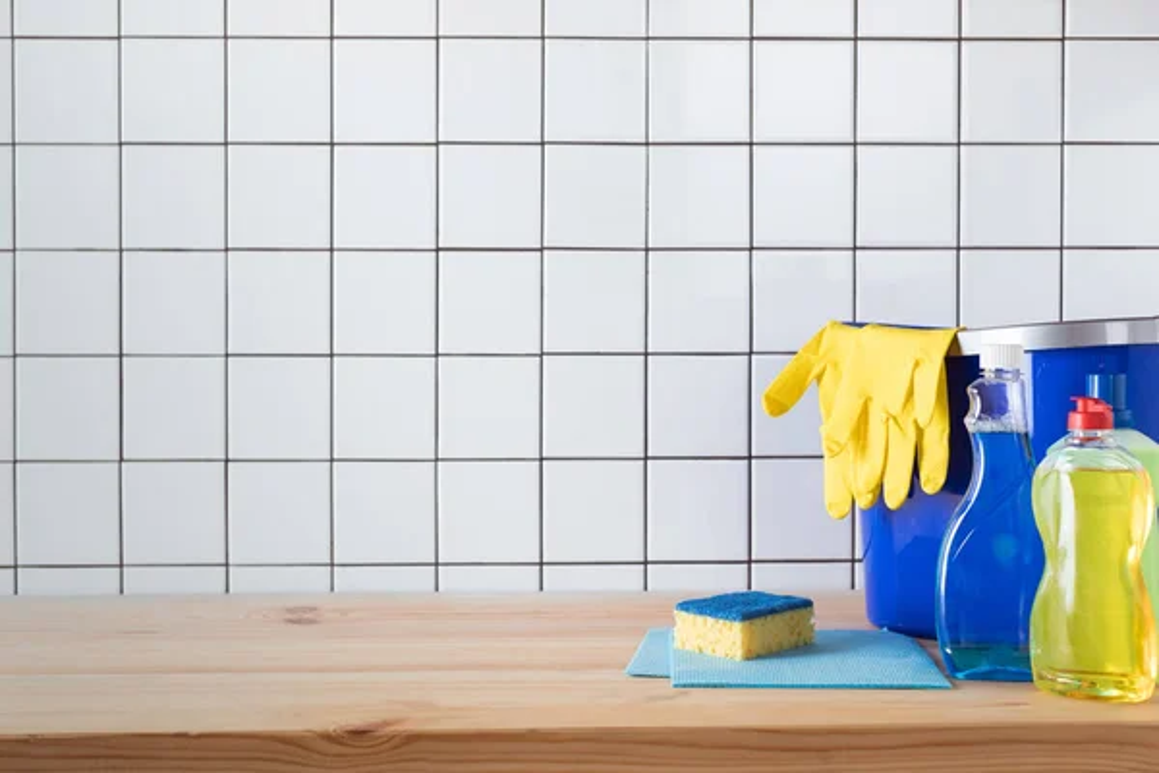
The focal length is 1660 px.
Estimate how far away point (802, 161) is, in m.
1.633
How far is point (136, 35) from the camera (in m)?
1.619
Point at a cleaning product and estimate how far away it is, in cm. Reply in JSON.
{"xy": [993, 534], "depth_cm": 122.9}
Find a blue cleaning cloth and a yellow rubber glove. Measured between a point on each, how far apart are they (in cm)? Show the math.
Blue cleaning cloth: pixel (798, 663), depth ≈ 126.7 cm
Yellow rubber glove: pixel (827, 381), depth ≈ 144.1 cm
Offset across the image ≈ 22.1 cm
Depth offset = 144.1 − 126.7 = 17.4 cm
Straight-line distance = √(offset across the image² + depth offset²) = √(22.1² + 17.4²) = 28.1 cm
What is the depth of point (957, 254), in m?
1.637
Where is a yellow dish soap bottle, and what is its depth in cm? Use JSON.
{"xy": [1092, 565], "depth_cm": 117.1}
